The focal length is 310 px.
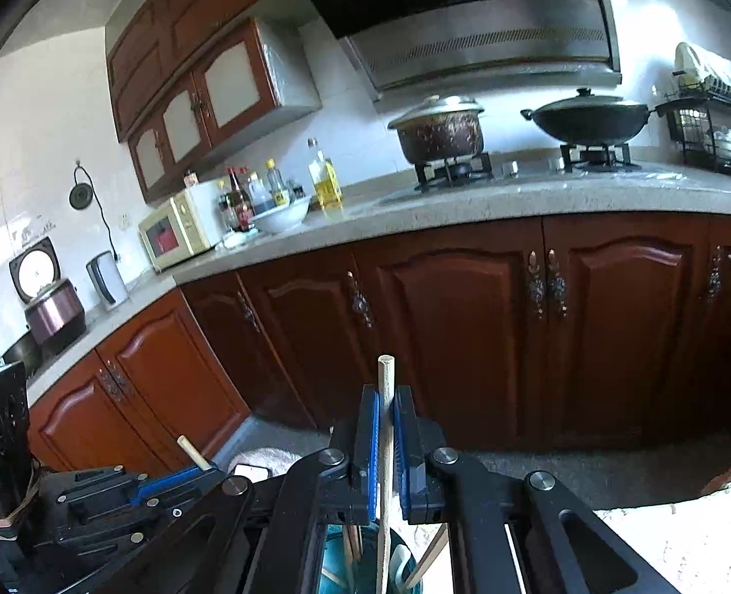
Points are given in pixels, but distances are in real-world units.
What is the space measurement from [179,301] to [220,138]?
0.630 metres

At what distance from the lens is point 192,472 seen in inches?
5.60

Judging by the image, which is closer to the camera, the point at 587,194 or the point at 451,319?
the point at 587,194

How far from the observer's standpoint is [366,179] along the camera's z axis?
3.676 feet

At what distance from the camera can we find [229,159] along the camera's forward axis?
1.307 meters

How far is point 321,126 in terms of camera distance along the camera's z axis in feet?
3.535

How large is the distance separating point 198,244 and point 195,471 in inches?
47.41

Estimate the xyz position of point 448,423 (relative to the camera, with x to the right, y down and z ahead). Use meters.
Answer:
(0.240, 0.369, 0.835)

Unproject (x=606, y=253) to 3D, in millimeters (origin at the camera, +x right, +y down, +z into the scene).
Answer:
(458, -91, 459)

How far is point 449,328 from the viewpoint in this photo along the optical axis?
67.9cm

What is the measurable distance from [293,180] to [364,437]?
4.200 ft

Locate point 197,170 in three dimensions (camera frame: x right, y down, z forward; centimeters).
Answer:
(-81.2, -61.5, 125.6)

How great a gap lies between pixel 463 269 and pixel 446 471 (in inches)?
22.19

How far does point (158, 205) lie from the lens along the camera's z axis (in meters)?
1.389

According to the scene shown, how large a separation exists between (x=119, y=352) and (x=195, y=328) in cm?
34.3

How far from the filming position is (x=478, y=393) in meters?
0.736

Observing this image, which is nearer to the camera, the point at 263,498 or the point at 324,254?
the point at 263,498

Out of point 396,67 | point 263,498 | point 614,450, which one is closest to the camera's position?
point 263,498

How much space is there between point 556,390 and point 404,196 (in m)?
0.599

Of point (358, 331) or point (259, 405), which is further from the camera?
point (259, 405)

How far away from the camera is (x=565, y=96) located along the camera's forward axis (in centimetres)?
67.7

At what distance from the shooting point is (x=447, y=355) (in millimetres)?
718

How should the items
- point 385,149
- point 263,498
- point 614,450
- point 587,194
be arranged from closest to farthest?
1. point 263,498
2. point 587,194
3. point 614,450
4. point 385,149
